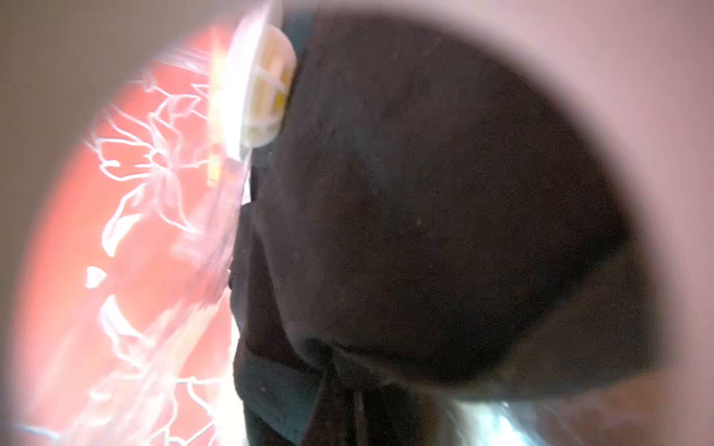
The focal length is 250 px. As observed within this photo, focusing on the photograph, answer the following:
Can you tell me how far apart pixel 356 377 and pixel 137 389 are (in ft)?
2.250

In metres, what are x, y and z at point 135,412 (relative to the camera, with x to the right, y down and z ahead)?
(-0.443, 0.369, 0.513)

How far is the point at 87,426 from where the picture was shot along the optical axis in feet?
1.573

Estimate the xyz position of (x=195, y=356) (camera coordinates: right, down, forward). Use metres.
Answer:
(-0.354, 0.288, 0.567)

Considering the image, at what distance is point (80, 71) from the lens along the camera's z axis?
49.1cm

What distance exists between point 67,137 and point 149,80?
0.608ft

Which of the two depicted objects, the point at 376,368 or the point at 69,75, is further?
the point at 69,75

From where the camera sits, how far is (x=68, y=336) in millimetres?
471

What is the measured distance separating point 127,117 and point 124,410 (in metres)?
0.563

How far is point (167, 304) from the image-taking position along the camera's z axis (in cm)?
54.7

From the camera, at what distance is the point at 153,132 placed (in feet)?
1.801

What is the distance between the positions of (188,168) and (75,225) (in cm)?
22.2

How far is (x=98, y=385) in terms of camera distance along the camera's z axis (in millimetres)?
488

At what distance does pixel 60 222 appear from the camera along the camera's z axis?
18.72 inches

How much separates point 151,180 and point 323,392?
25.64 inches

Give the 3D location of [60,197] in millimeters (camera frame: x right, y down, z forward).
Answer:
(-558, -41, 478)

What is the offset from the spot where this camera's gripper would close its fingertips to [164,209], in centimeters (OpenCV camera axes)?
(-41.4, -7.4, 45.9)

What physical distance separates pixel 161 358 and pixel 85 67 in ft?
1.885

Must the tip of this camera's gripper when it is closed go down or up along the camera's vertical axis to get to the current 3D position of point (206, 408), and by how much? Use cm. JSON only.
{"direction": "down", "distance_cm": 35.3}

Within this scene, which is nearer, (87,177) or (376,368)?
(376,368)

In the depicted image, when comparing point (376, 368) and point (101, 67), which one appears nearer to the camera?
point (376, 368)

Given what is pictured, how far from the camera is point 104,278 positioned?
500 millimetres

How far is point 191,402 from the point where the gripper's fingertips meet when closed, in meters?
0.673

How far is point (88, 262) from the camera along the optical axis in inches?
19.31
